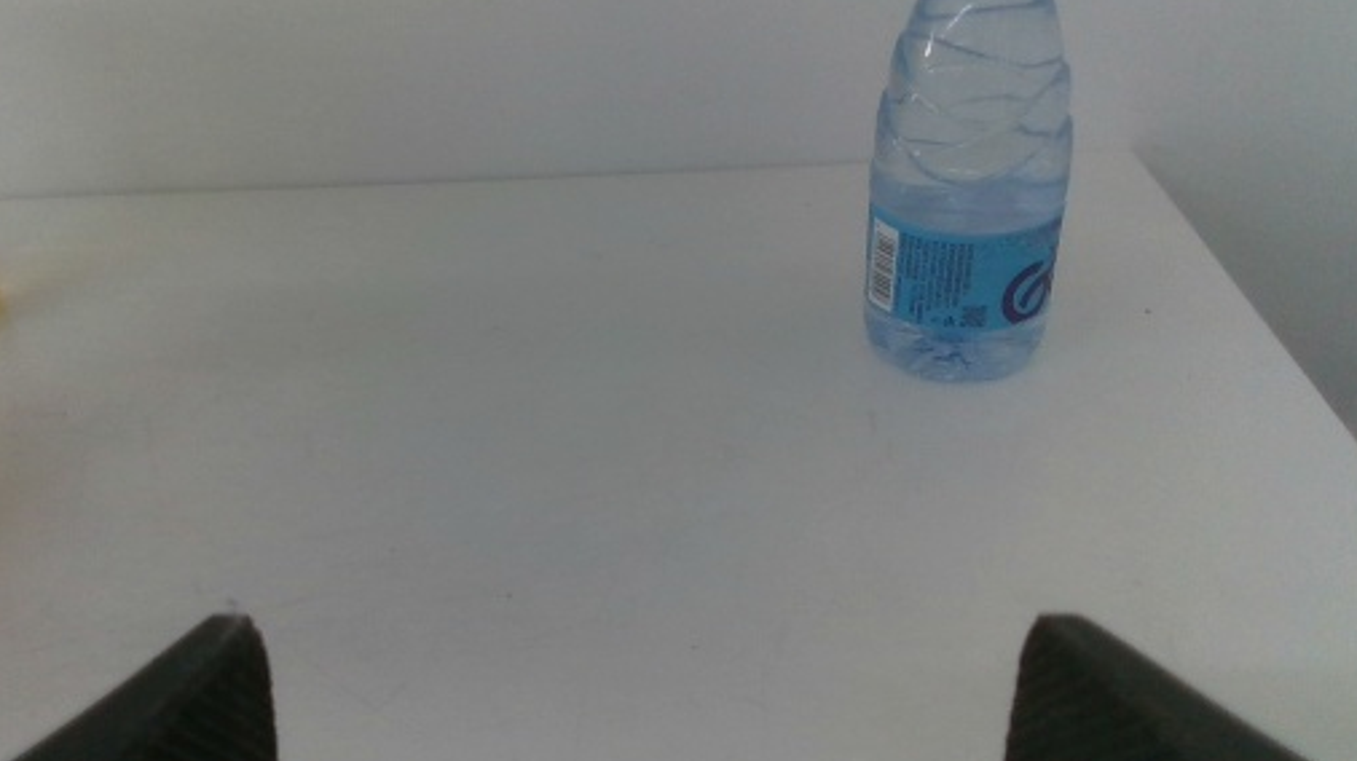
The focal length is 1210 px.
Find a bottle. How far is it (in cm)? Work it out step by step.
Position in the image: (972, 119)
Opposite edges: (879, 126), (1070, 151)
Size in pixels = sqrt((1070 - 879)^2 + (151 - 126)^2) = 193 px
True size ≈ 6.2 cm
Distance from the camera = focal length * true size / size in pixels = 1210 * 6.2 / 193 = 38.9 cm
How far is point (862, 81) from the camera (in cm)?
59.7
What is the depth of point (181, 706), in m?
0.097
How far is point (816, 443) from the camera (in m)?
0.414
